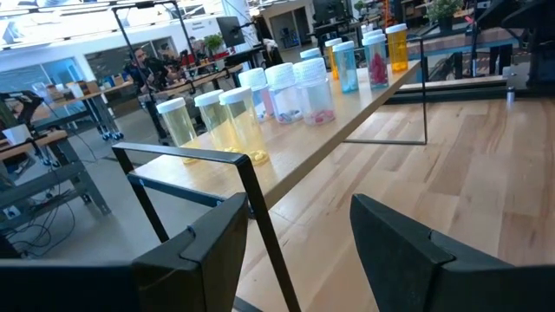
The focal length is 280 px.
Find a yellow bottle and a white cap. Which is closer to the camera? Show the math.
Yellow bottle: at (172, 109), depth: about 27.1 cm
White cap: at (238, 94), depth: about 22.6 cm
Comparison: 22.6 < 27.1
Answer: white cap
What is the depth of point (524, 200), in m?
0.314
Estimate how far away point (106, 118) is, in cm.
478.3
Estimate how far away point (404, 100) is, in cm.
71.4
